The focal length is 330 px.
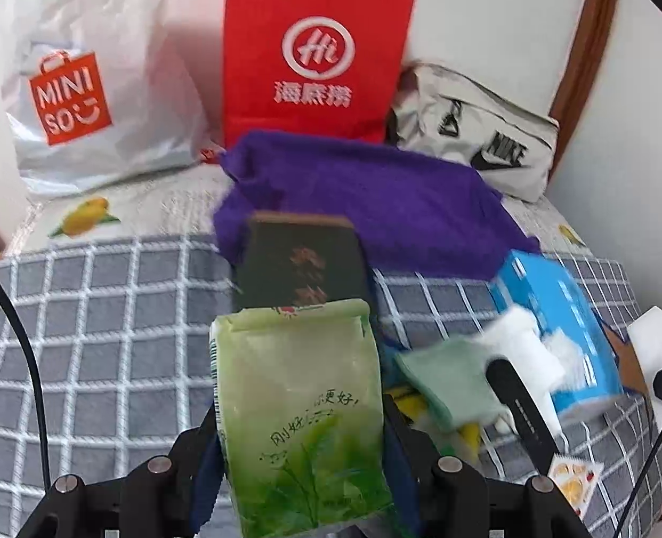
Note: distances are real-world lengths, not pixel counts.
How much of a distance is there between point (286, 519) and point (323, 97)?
1.412 ft

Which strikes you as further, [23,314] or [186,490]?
[23,314]

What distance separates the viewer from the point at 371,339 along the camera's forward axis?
0.103 m

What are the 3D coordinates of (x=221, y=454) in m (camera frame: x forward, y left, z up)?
(0.084, 0.033, -0.056)

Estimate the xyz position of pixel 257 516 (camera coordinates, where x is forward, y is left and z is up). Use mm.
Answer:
(78, 22, -76)

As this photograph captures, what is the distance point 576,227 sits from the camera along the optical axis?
0.623 m

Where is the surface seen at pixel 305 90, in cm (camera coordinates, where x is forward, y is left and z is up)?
(37.4, 2.7, 23.0)

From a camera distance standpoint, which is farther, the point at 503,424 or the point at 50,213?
the point at 50,213

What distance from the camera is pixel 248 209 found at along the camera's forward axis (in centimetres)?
25.8

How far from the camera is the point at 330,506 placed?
8.4 centimetres

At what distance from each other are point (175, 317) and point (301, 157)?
0.266 m

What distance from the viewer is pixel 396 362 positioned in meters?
0.209

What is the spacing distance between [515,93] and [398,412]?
0.734 metres

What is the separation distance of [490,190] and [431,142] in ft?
0.360

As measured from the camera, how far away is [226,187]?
1.150ft

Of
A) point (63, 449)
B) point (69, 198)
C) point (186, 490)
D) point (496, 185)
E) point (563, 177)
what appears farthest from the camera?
point (563, 177)

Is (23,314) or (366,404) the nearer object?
(366,404)

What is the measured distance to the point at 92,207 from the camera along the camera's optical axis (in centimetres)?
29.3

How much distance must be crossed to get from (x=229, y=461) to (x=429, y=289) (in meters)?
0.246

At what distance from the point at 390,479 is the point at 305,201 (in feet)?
0.966

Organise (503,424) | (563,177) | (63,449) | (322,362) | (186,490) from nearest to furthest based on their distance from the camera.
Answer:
(186,490) < (322,362) < (63,449) < (503,424) < (563,177)

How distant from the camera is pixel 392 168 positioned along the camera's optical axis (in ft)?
1.422

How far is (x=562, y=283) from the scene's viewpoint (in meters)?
0.255
